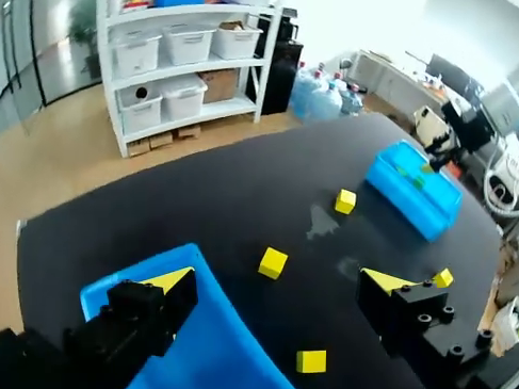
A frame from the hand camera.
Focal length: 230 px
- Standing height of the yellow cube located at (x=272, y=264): 2.8 centimetres
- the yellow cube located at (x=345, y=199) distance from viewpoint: 39.9 centimetres
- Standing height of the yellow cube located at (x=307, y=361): 2.5 centimetres
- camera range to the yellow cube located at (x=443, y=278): 31.3 centimetres
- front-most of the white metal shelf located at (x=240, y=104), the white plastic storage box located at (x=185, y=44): the white plastic storage box
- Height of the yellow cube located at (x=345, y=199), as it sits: 3.0 centimetres
